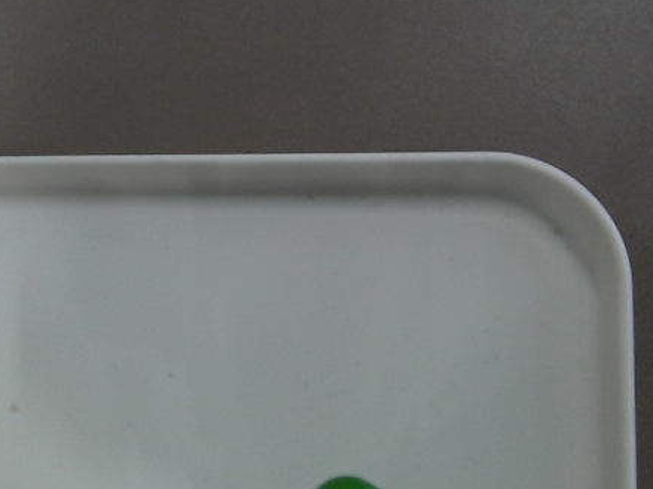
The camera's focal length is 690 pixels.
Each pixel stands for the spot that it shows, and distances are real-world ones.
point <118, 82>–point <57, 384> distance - 0.097 m
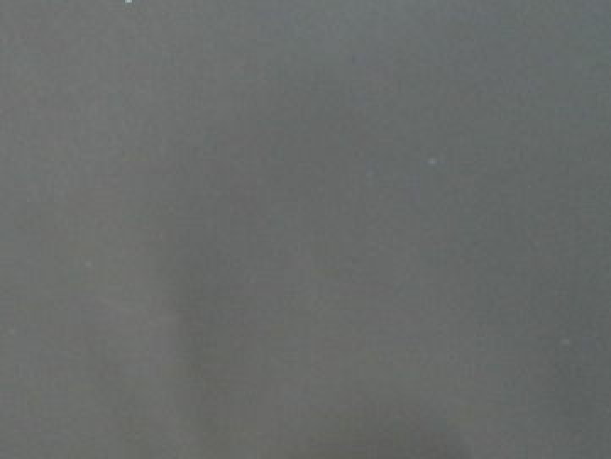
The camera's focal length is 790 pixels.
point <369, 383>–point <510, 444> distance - 0.036 m
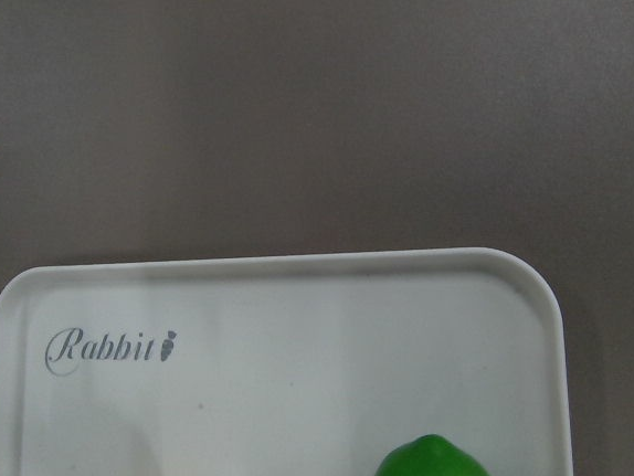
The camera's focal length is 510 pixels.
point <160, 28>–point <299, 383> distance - 0.224 m
